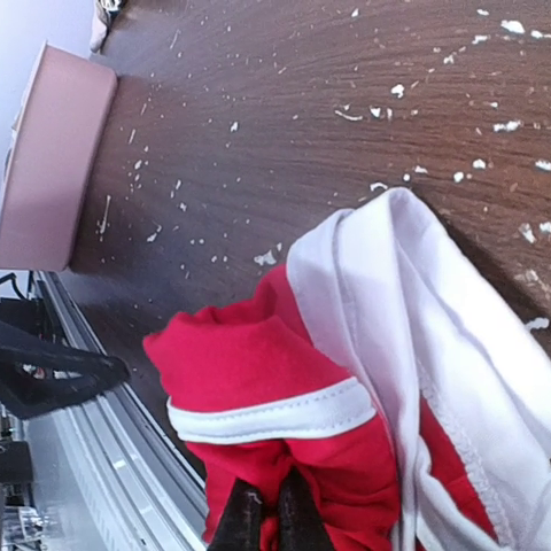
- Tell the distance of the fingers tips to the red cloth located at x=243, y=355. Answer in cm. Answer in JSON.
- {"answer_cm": 4.3}
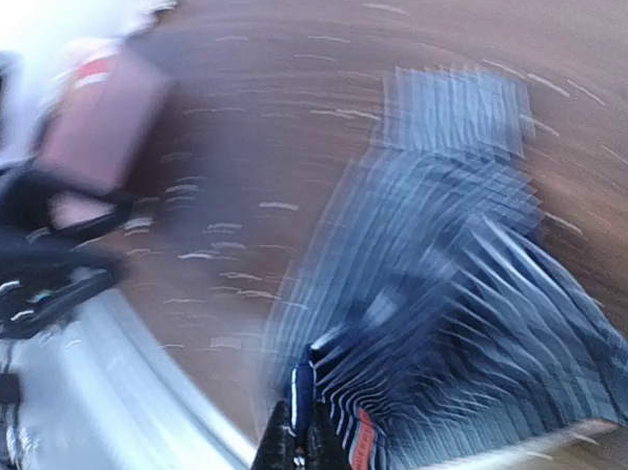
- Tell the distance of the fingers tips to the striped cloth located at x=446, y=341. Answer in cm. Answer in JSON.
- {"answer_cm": 9.3}
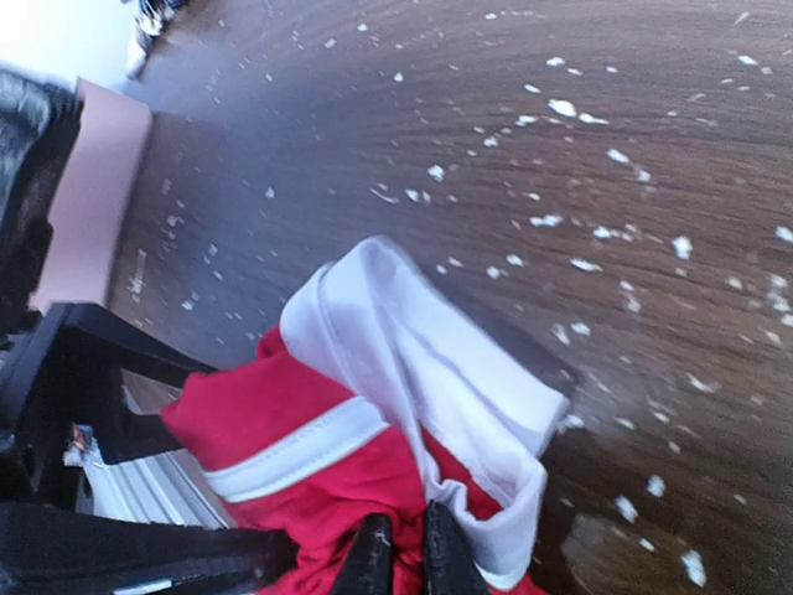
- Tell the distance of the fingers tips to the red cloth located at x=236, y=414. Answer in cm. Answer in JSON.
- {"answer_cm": 5.1}
